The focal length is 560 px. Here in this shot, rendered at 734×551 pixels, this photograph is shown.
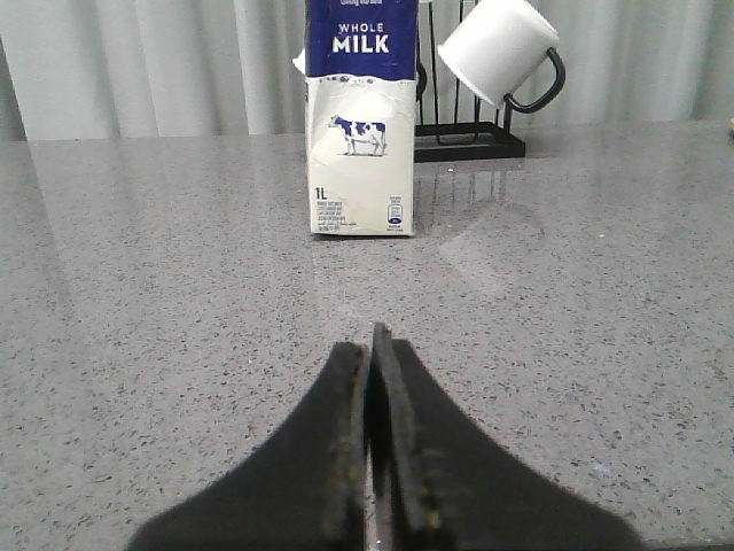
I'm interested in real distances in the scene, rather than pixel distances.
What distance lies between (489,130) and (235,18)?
0.353m

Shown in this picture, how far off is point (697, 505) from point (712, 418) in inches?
2.00

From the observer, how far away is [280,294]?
0.335 meters

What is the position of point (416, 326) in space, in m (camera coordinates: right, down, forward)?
(0.026, 0.041, 0.298)

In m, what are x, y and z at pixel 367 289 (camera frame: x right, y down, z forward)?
(0.000, 0.024, 0.338)

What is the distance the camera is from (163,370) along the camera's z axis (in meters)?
0.269

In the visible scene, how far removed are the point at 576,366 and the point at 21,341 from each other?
28.0 cm

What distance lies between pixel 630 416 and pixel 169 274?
27.6cm

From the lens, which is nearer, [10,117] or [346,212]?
[346,212]

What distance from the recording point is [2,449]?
0.732 feet

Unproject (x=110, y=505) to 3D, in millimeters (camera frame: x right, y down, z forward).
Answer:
(-89, 88, 197)

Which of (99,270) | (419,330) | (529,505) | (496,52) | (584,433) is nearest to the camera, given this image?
(529,505)

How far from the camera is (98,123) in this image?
762mm

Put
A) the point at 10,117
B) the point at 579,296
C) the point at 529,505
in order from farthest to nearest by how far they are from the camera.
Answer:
the point at 10,117, the point at 579,296, the point at 529,505

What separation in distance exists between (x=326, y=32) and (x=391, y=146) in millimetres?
82

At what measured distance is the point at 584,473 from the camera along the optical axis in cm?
20.3

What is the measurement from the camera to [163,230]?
0.441 metres

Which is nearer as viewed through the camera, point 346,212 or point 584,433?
point 584,433

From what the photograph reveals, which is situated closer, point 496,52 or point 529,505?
point 529,505

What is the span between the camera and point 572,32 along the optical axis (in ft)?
2.465

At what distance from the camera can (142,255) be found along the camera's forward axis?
1.297 feet

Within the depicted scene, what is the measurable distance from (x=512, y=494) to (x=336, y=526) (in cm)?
2.1

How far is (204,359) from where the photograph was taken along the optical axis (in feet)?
0.903
